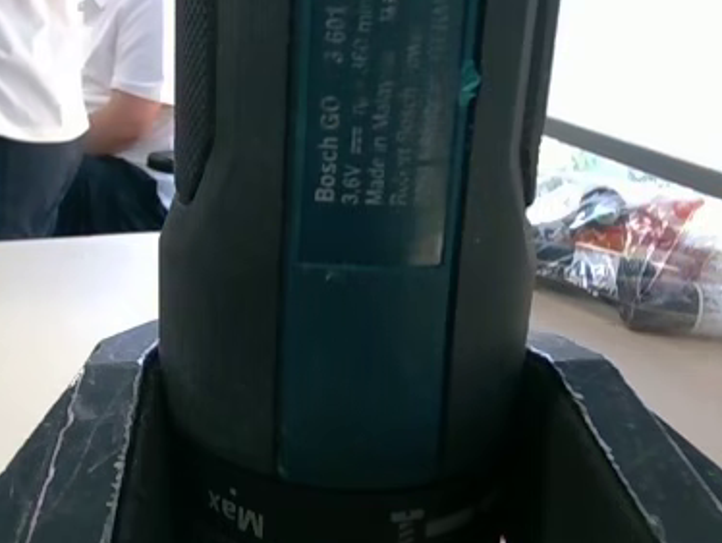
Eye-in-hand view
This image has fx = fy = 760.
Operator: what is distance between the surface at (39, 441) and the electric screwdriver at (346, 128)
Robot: 38 mm
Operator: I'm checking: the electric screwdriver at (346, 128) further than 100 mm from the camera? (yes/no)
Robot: no
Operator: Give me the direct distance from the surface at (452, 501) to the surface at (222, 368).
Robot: 25 mm
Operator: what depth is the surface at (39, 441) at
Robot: 64 mm
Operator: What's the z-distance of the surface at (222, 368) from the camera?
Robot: 67 mm
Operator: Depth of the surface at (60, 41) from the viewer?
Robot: 884 mm
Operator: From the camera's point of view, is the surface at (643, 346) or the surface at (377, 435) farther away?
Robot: the surface at (643, 346)
